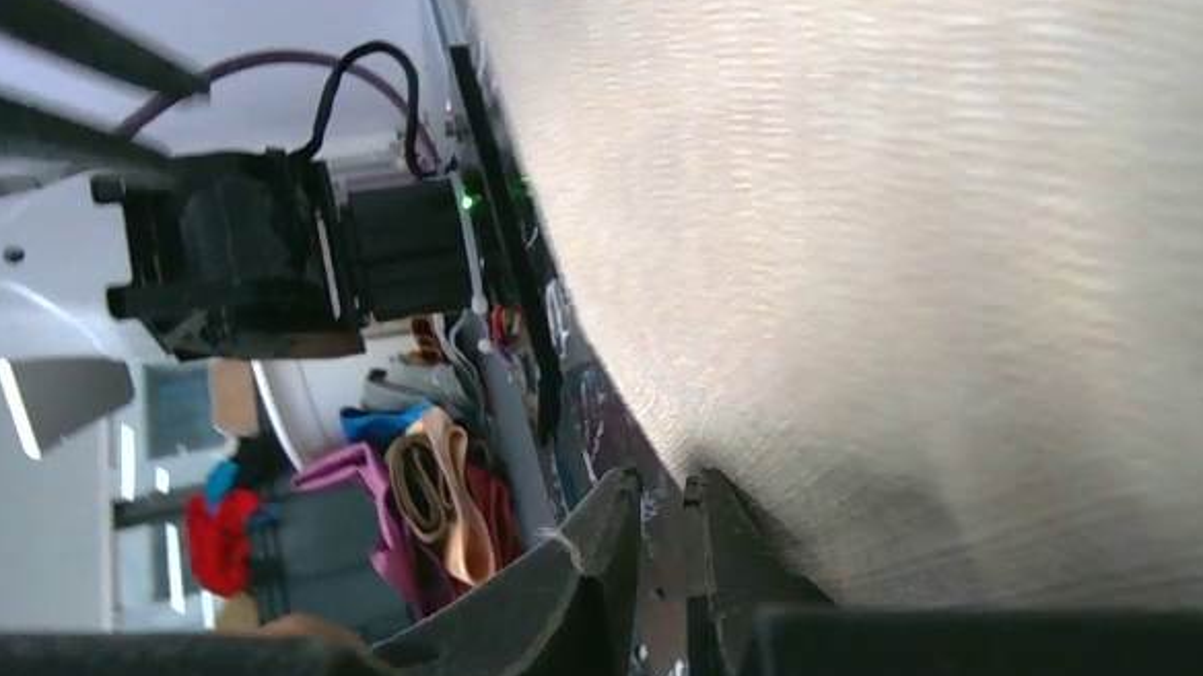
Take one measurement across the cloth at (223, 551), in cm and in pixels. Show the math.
Real size: about 22.8 cm
Edges: (223, 497), (223, 596)
Apparent size = 596 - 497 = 99 px
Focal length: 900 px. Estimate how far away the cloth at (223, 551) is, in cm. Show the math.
Depth = focal length * real size / apparent size = 900 * 22.8 / 99 = 207.3 cm
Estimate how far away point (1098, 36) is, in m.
0.062
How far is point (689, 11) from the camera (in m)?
0.121
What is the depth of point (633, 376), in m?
0.170
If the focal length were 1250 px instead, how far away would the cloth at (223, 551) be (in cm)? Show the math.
Depth = focal length * real size / apparent size = 1250 * 22.8 / 99 = 287.9 cm
